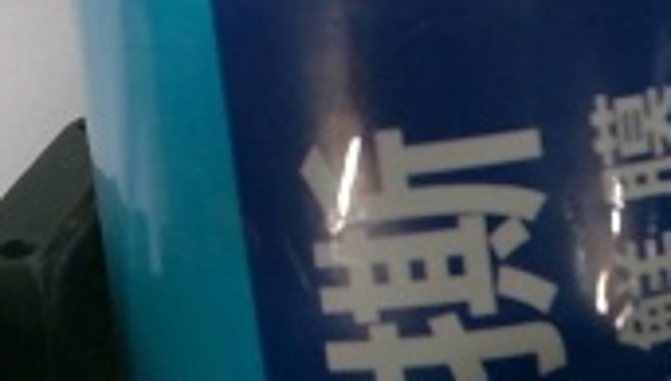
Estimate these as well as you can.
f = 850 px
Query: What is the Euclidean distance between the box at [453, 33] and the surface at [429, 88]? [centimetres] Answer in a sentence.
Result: The actual distance between the box at [453, 33] and the surface at [429, 88] is close to 0.3 cm.
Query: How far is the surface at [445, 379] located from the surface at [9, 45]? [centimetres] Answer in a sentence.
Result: The distance separating the surface at [445, 379] and the surface at [9, 45] is roughly 8.0 cm.
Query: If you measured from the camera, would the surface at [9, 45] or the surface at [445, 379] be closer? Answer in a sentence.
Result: Depth-wise, of the surface at [9, 45] and the surface at [445, 379], the nearer is the surface at [445, 379].
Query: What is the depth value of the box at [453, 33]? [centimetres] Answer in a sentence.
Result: The distance between the lens and the box at [453, 33] is 4.6 cm.
